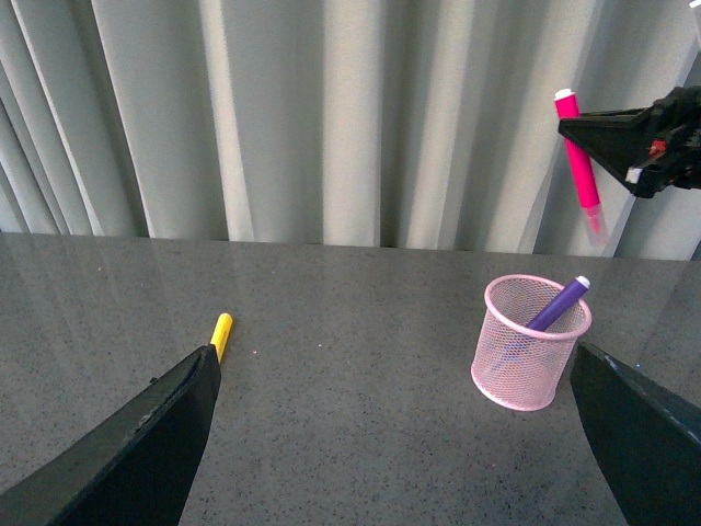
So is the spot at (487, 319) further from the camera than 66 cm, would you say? no
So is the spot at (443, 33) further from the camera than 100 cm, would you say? no
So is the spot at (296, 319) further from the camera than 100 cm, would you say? no
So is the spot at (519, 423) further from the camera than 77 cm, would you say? no
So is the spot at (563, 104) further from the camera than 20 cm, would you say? yes
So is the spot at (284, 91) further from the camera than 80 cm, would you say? no
